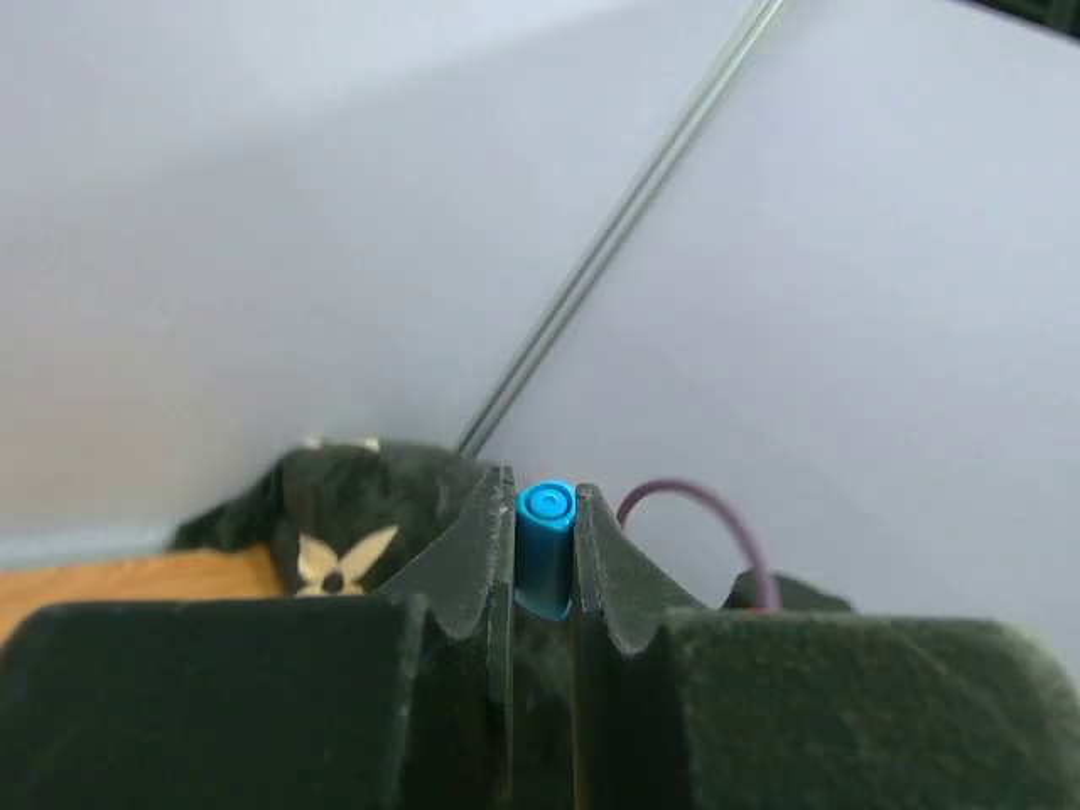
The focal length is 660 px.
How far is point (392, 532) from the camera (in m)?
0.65
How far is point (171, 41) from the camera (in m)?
0.42
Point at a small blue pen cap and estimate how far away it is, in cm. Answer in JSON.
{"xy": [545, 505], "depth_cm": 12.7}
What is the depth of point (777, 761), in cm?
3.0
